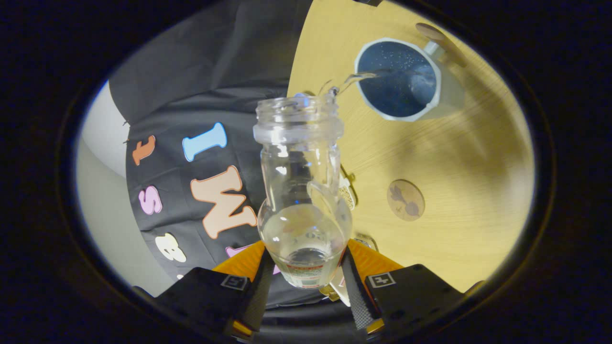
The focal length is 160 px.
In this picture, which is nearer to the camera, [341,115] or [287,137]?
[287,137]

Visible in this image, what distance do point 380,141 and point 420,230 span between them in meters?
0.209

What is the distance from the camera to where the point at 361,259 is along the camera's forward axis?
0.304 feet

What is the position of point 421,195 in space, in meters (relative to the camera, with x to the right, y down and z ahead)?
(0.188, 0.033, 0.214)

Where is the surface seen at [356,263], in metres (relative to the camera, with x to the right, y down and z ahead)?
(0.031, 0.066, 0.087)

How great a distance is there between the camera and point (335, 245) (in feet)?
0.284

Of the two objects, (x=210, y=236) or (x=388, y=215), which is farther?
(x=210, y=236)

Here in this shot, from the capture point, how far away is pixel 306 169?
0.072 m

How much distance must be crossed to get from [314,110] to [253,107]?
35.22 inches

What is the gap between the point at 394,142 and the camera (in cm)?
24.0

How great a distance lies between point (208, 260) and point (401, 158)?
0.987 m

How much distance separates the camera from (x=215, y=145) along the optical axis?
0.712 metres

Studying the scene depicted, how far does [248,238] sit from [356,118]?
723 millimetres

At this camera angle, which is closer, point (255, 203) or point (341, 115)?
point (341, 115)

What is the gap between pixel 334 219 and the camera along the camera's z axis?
0.281 ft

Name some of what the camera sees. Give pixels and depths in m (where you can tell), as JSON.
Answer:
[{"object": "cup", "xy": [399, 79]}, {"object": "round wooden coaster", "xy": [405, 199], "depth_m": 0.251}, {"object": "wooden table", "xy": [459, 157]}, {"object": "pale wall", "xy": [100, 191]}]

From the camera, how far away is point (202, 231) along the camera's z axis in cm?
63.4

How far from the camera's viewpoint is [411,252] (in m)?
0.248
